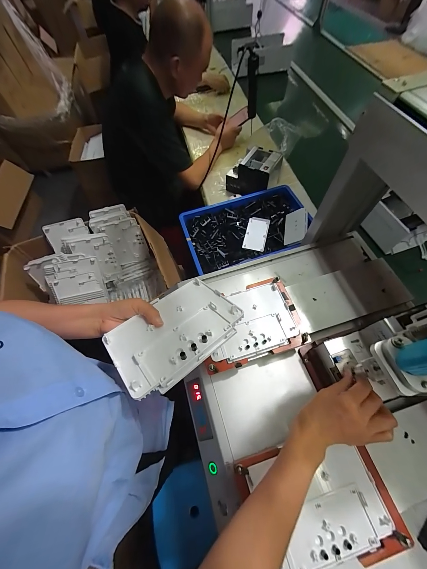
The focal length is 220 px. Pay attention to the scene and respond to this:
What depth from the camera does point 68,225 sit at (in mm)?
769

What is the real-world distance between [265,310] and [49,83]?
7.683 feet

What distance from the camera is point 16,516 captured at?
15.1 centimetres

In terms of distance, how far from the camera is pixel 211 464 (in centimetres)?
42.6

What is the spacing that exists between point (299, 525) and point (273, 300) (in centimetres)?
36.3

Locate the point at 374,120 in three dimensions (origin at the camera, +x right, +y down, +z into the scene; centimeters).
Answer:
(27.3, -27.7, 37.0)

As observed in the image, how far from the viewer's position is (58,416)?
0.200 metres

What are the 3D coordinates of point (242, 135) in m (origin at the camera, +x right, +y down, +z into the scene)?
(0.146, -0.743, 1.095)

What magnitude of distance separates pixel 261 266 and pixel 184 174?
0.579 meters

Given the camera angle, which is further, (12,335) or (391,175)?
(391,175)

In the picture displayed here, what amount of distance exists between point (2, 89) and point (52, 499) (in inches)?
88.78

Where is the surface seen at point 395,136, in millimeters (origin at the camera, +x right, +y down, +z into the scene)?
(340, -277, 410)

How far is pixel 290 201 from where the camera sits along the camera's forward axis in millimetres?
826

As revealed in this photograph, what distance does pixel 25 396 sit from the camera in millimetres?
192

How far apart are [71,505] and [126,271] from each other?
77.7 centimetres

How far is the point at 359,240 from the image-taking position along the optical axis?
2.045ft

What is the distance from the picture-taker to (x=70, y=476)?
0.186m

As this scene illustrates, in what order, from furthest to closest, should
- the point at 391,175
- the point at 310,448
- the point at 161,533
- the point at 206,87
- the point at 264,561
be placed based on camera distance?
the point at 206,87 > the point at 161,533 > the point at 391,175 > the point at 310,448 > the point at 264,561

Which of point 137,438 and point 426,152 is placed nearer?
point 137,438

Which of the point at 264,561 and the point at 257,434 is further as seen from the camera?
the point at 257,434

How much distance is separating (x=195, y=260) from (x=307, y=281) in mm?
347

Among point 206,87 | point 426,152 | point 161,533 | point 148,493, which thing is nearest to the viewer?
point 148,493

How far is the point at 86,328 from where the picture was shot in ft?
1.189
